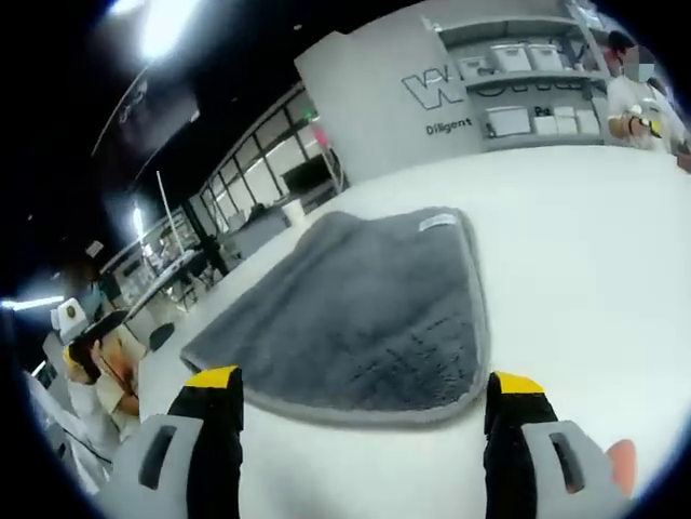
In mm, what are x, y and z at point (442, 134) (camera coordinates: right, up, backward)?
(932, 1479, -2054)

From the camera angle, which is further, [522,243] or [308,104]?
[308,104]

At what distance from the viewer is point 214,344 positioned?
23.1 centimetres

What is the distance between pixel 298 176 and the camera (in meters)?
3.204

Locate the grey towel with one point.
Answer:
[367,314]

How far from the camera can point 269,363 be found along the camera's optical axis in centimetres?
18.0

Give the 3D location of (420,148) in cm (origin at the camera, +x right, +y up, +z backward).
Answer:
(72.1, 137.2, -225.4)

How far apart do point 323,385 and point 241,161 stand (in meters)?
5.228

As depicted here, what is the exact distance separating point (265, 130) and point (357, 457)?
179.10 inches

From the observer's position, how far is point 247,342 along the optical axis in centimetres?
21.8

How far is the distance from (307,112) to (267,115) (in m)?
0.929

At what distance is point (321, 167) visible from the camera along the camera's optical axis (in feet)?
9.483

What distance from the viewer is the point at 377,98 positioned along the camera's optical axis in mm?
2059

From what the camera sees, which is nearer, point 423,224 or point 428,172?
point 423,224

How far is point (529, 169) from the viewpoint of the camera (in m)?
0.404

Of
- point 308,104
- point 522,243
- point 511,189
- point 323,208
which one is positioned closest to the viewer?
point 522,243

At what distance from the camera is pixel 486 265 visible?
20.5cm

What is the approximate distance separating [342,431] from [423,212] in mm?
312
